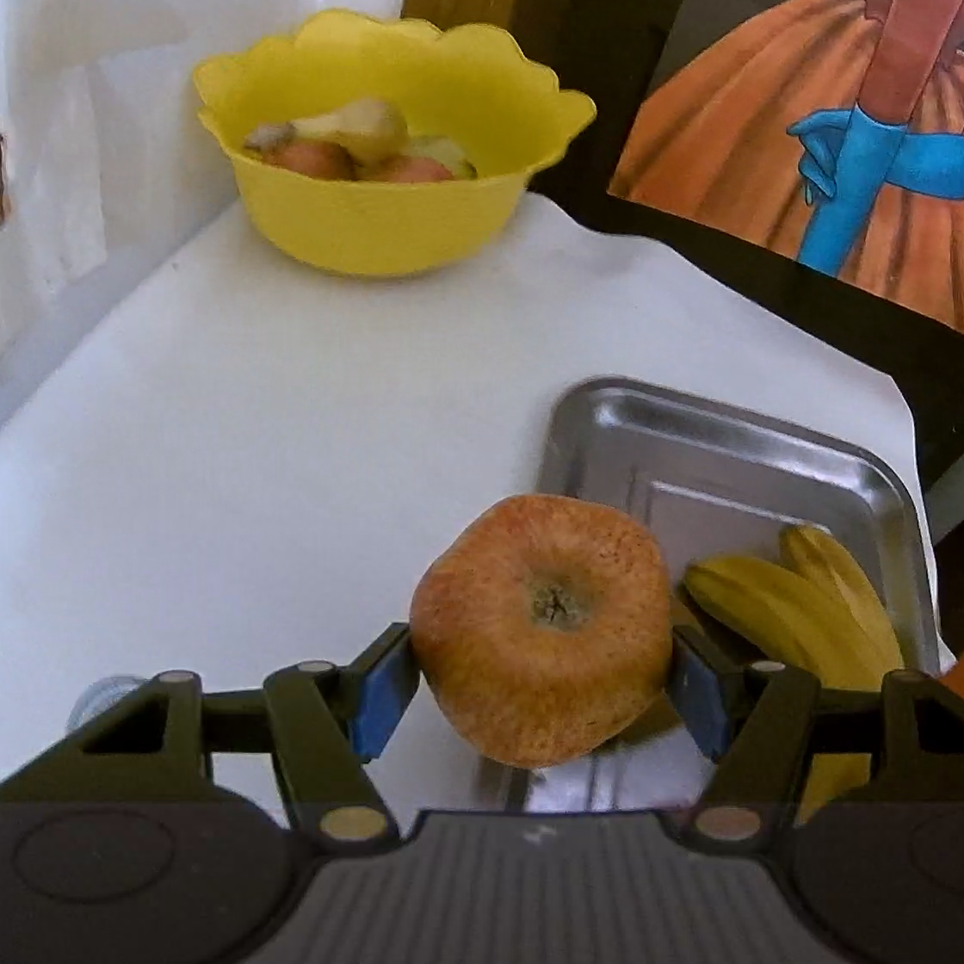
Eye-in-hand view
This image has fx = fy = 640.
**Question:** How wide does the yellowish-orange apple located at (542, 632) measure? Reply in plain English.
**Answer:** The yellowish-orange apple located at (542, 632) measures 2.2 in across.

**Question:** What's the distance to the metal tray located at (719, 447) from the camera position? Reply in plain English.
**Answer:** The metal tray located at (719, 447) is at a depth of 13.0 in.

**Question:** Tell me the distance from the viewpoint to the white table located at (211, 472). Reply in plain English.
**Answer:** The distance from the camera to the white table located at (211, 472) comes out to 9.8 in.

